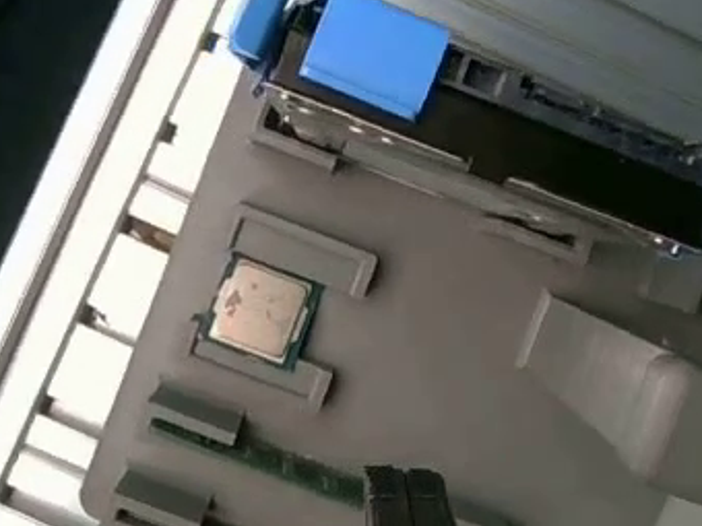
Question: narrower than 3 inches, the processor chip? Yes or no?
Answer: yes

